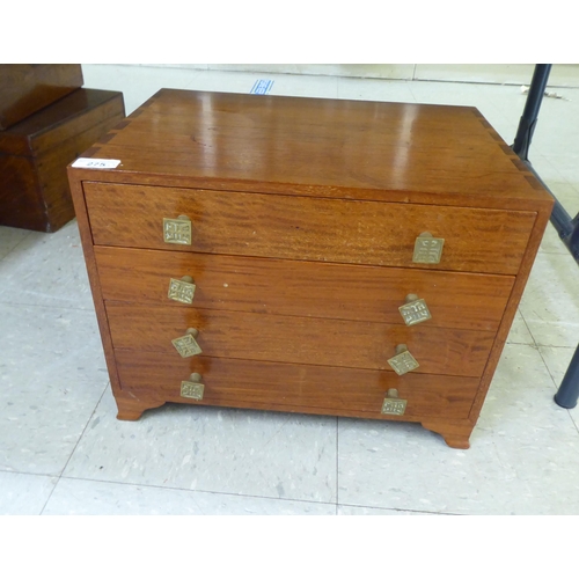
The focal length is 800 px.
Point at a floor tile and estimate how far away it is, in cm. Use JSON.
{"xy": [166, 501], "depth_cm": 83.0}
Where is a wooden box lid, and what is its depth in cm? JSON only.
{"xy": [317, 148], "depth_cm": 81.3}
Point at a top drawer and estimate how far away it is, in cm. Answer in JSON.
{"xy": [307, 227], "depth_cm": 76.0}
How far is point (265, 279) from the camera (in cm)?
79.8
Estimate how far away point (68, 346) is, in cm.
102.7
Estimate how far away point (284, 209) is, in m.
0.751
